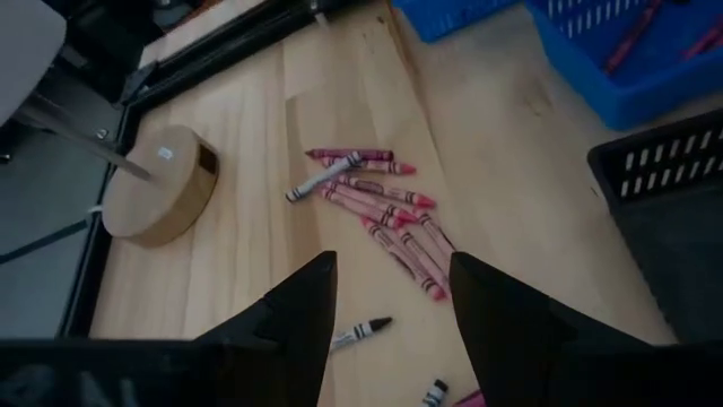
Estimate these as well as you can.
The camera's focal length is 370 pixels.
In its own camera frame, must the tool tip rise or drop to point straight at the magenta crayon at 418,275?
Down.
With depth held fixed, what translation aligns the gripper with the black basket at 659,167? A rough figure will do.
Right 6 inches, up 0 inches.
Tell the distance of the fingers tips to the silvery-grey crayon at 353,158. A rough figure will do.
8 inches.
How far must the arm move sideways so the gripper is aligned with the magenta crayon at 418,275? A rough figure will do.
Right 1 inch.
